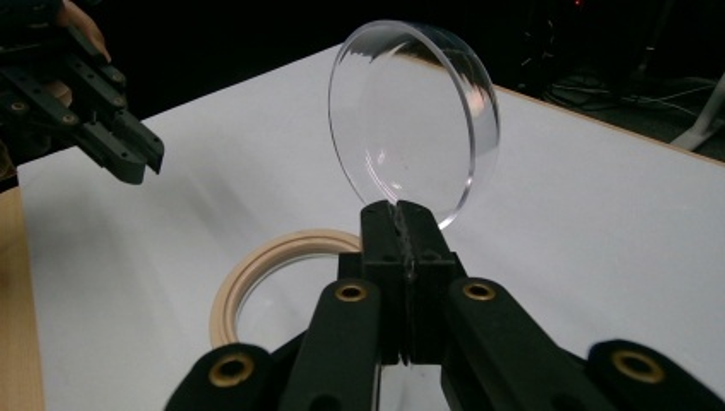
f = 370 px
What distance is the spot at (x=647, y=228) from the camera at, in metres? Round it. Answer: Around 0.28m.
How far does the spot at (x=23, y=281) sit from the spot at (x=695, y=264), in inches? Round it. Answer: My estimate is 20in.
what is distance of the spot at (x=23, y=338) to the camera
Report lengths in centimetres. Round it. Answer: It's about 26cm away.
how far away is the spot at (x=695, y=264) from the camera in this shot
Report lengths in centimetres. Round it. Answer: It's about 25cm away.
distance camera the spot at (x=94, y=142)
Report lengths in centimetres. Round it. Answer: Approximately 22cm.
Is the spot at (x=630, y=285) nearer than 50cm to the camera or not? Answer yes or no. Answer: Yes.
